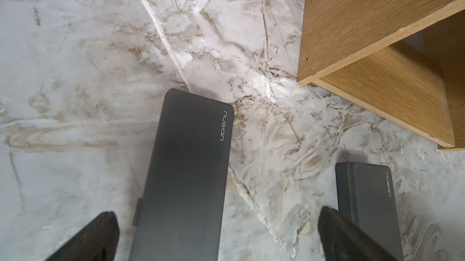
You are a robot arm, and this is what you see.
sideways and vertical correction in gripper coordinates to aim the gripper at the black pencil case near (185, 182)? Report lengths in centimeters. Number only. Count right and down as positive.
-2.7, 4.5
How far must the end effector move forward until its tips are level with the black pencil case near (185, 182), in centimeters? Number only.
6.3
